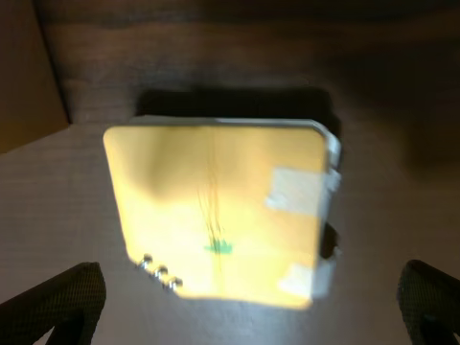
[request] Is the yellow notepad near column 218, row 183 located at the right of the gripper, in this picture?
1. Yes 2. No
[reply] 2
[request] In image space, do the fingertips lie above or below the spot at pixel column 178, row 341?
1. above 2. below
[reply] 1
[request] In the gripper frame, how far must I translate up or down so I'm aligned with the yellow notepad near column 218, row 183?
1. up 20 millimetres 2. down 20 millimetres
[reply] 1
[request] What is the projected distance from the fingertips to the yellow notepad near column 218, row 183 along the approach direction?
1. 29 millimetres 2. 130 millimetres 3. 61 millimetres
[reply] 1
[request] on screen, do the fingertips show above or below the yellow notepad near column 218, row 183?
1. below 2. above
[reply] 1
